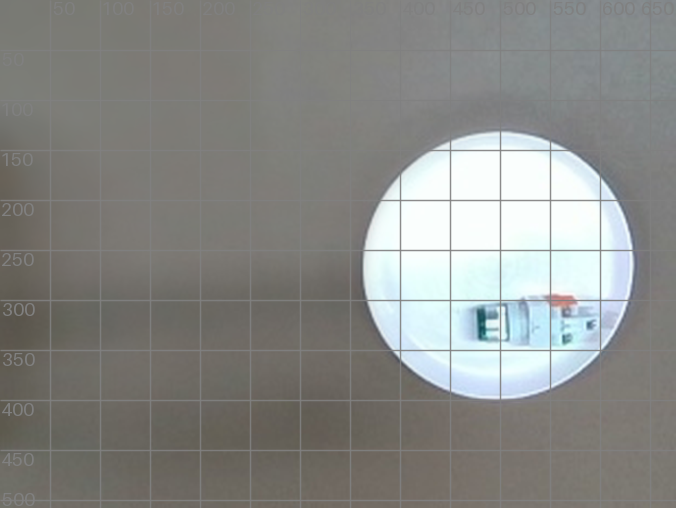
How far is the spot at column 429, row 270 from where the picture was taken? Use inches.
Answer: 23.3 inches
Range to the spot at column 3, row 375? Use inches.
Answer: 25.3 inches
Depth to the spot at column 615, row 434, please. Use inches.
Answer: 23.5 inches
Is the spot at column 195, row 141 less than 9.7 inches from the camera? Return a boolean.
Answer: false
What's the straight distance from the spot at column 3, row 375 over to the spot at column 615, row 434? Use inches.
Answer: 17.8 inches
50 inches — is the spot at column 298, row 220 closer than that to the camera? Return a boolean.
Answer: true
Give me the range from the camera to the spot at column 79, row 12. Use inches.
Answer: 23.7 inches
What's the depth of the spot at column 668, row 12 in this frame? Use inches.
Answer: 22.0 inches
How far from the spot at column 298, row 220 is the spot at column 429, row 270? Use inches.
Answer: 3.9 inches
